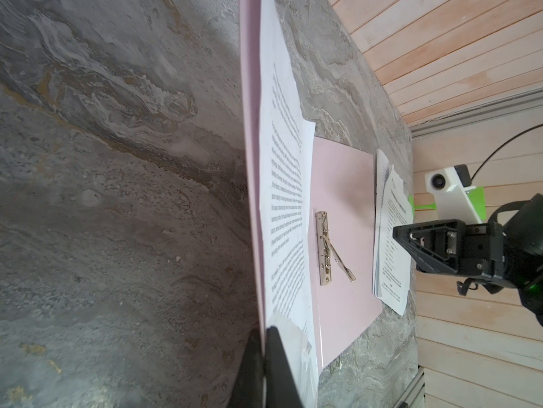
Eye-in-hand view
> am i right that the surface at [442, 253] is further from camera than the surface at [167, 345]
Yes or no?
Yes.
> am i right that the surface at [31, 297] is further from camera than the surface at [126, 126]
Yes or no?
No.
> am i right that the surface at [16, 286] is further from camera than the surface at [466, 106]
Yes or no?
No.
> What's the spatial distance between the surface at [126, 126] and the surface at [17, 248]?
0.091 meters.
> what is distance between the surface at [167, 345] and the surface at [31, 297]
0.088 meters.
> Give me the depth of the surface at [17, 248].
0.116 meters.
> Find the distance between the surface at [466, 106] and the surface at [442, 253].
0.661 meters.
